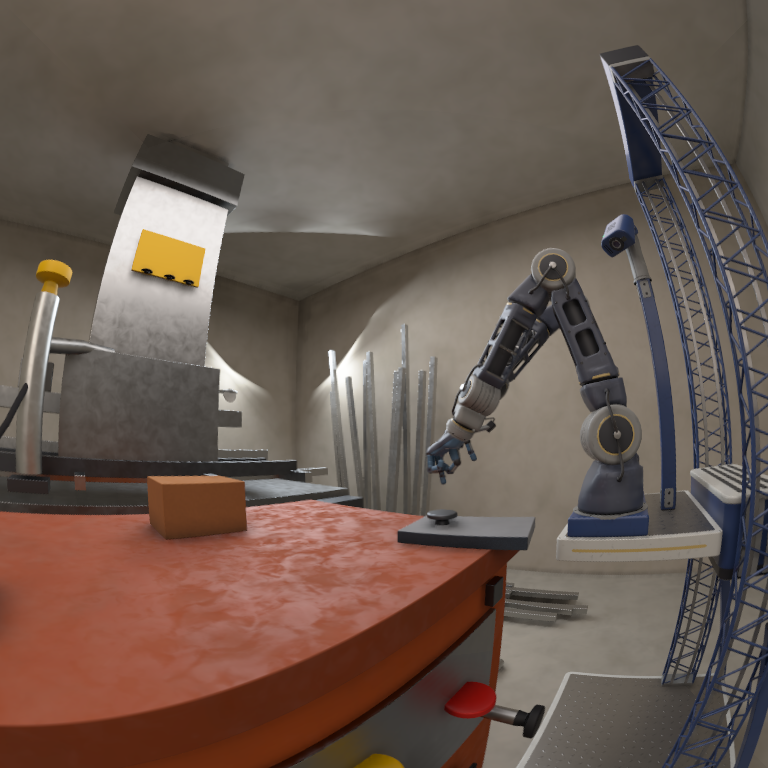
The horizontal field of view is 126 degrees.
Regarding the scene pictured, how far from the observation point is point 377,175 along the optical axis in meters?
2.29

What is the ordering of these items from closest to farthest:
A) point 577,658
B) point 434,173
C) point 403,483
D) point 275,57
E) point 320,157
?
point 577,658
point 275,57
point 320,157
point 434,173
point 403,483

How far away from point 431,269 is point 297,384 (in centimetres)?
224.2

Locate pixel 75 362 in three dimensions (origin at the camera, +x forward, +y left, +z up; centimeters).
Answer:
(114.3, 139.3, 9.7)

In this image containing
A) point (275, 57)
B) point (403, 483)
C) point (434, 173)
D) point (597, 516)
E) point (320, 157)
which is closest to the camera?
point (597, 516)

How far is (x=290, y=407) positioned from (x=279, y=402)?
176 millimetres

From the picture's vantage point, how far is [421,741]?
321 millimetres

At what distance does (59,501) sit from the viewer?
1024 millimetres

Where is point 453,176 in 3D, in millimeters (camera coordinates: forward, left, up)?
(2288, -526, 1569)

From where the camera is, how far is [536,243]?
2.57 metres

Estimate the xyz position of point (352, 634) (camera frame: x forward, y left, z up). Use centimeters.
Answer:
(25.4, 2.8, -22.2)

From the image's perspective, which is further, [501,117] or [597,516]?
[501,117]

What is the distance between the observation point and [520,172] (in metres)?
2.17

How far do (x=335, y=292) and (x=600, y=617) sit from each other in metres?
4.07

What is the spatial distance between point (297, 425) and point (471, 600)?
4015mm

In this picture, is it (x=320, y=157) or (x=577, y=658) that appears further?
(x=320, y=157)

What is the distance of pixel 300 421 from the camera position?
13.999 ft

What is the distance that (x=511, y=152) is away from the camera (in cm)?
197.4

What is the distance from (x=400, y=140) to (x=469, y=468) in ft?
8.31

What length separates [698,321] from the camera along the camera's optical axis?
1.70 meters

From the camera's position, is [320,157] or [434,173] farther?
[434,173]

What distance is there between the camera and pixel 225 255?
3254 mm

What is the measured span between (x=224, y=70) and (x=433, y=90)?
1.19 m
